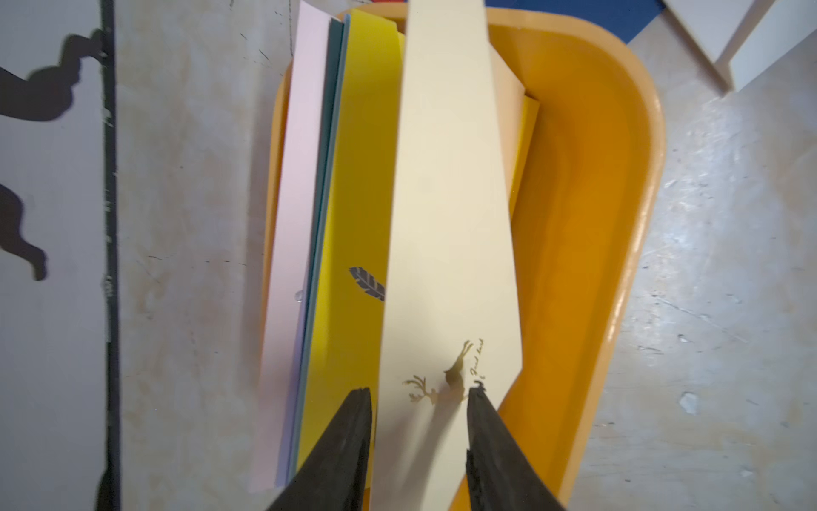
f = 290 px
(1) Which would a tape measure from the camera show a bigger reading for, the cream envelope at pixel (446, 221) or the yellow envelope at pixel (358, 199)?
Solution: the yellow envelope
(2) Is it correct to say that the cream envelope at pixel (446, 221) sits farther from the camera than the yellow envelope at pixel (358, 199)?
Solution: no
